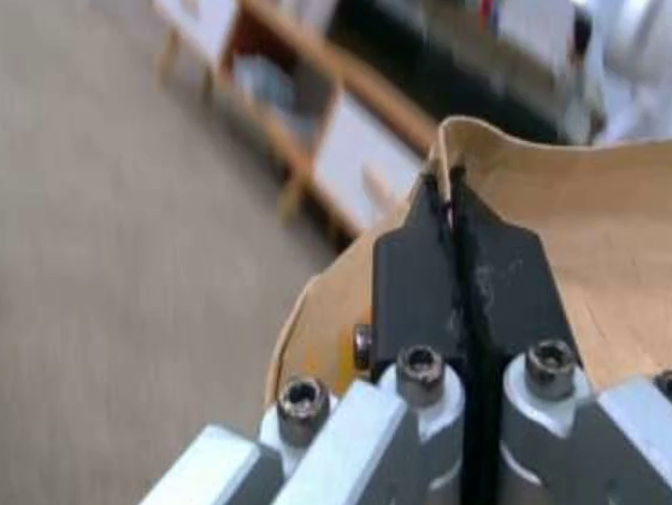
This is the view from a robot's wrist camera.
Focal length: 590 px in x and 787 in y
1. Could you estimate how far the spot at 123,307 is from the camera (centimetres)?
97.2
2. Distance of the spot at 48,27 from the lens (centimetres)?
180.5
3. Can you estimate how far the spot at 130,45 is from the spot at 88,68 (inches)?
16.6
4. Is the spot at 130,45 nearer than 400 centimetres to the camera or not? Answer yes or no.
yes
